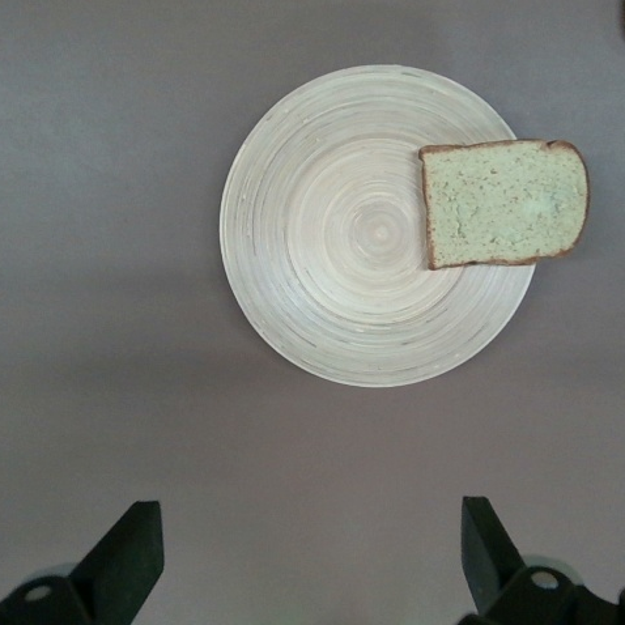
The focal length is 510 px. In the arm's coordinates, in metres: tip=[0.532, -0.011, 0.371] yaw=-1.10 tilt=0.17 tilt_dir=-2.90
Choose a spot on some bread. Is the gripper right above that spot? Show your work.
Bread: pixel (505, 202)
Spot straight below the gripper: (350, 289)
Offset right in the picture ≈ 0.142 m
Offset up in the picture ≈ 0.086 m
Picture right, in the arm's axes = (cos(yaw), sin(yaw)) = (cos(-1.10), sin(-1.10)) = (0.454, -0.891)
Picture up, in the arm's axes = (-sin(yaw), cos(yaw)) = (0.891, 0.454)
Move = offset right × picture right + offset up × picture up = 0.142 × (0.454, -0.891) + 0.086 × (0.891, 0.454) = (0.141, -0.087) m
New position = tip + move = (0.532, -0.011) + (0.141, -0.087) = (0.673, -0.098) m
Length of the move = √(0.141² + (-0.087)²) = 0.166 m
Lined up (within 0.02 m)? 0.166 ≥ 0.02, so no
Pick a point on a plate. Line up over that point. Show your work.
Plate: pixel (357, 233)
Spot straight below the gripper: (350, 289)
Offset right in the picture ≈ 0.008 m
Offset up in the picture ≈ 0.056 m
Picture right, in the arm's axes = (cos(yaw), sin(yaw)) = (cos(-1.10), sin(-1.10)) = (0.454, -0.891)
Picture up, in the arm's axes = (-sin(yaw), cos(yaw)) = (0.891, 0.454)
Move = offset right × picture right + offset up × picture up = 0.008 × (0.454, -0.891) + 0.056 × (0.891, 0.454) = (0.054, 0.018) m
New position = tip + move = (0.532, -0.011) + (0.054, 0.018) = (0.586, 0.007) m
Length of the move = √(0.054² + 0.018²) = 0.057 m
Lined up already (within 0.02 m)? 0.057 ≥ 0.02, so no
